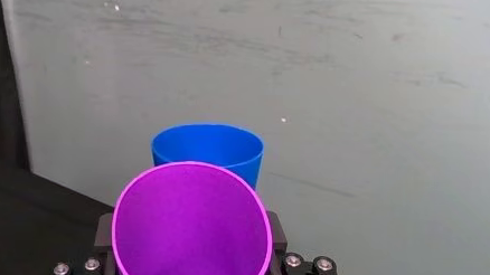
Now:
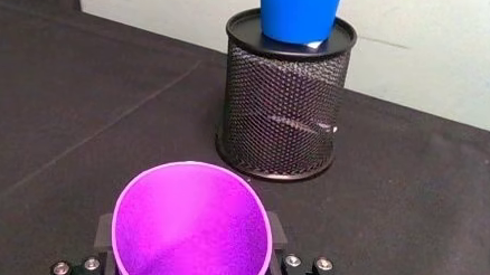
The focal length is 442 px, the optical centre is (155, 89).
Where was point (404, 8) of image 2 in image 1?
[344, 157]
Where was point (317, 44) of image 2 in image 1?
out of view
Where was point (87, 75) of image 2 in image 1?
[6, 265]
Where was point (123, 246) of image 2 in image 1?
moved
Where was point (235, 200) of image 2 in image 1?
moved
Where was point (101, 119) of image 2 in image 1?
out of view
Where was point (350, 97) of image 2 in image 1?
out of view
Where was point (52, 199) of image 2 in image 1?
out of view
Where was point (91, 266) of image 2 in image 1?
on the gripper
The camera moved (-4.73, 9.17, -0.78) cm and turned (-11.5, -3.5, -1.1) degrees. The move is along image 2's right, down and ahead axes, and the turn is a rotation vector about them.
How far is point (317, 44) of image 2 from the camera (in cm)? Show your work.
Same point in image 1: out of view, so can't triangulate
Depth by eye: about 27.6 cm
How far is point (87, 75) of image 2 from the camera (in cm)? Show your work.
Same point in image 1: (6, 265)
Lens distortion: small
With the camera's turn undone = (6, 265) rotated by (11.5, 3.5, 1.1) degrees = (41, 164)
Parallax in y = 164 - 75 = 89 px
Pixels from centre = 164 - 89 = 75 px
Depth = (focal length * move down - pixels from centre * move ahead) / parallax = (442 * 9.17 - 75 * (-0.78)) / 89 = (4053.14 - (-58.5)) / 89 = 4111.64 / 89 = 46.2 cm
